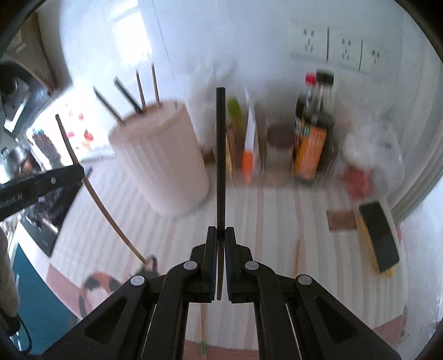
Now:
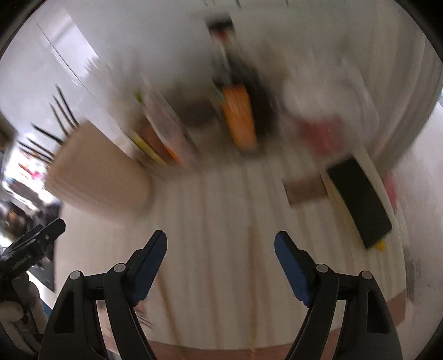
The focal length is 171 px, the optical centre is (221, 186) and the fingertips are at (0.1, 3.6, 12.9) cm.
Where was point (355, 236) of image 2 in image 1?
[372, 262]
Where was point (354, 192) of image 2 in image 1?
[376, 228]
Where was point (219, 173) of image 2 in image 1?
[276, 191]
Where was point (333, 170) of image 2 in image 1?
[364, 209]
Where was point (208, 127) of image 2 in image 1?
[283, 151]
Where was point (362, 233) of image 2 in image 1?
[378, 259]
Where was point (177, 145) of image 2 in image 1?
[255, 157]
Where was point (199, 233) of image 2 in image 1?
[255, 237]
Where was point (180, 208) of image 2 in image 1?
[239, 212]
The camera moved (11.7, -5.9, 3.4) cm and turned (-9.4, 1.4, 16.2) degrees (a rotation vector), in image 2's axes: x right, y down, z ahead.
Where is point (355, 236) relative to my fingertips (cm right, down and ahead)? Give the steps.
Match in image 1: (372, 262)
Lens distortion: large, but it has little effect on this depth
Without the rotation = (372, 262) rotated by (9.4, -1.4, -16.2) degrees = (370, 189)
Parallax in y = 189 - 236 = -47 px
Pixels from centre = 189 - 186 = 3 px
Depth = (focal length * move down - pixels from centre * move ahead) / parallax = (171 * (-5.9) - 3 * 3.4) / (-47) = (-1008.9 - 10.2) / (-47) = -1019.1 / (-47) = 21.7 cm
Right of the camera: about 23.0 cm
Down from the camera: about 8.5 cm
Offset = (right, down, depth) - fingertips = (23.0, 8.5, 21.7) - (0.1, 3.6, 12.9) = (22.9, 4.9, 8.8) cm
Is that point where the fingertips would close? no
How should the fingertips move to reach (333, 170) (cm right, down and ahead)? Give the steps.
Match in image 1: (364, 209)
Lens distortion: too large to triangulate
Depth: about 27.5 cm
Right of the camera: about 21.4 cm
Down from the camera: about -3.1 cm
Offset = (right, down, depth) - fingertips = (21.4, -3.1, 27.5) - (0.1, 3.6, 12.9) = (21.3, -6.7, 14.6) cm
Is that point where the fingertips would close? no
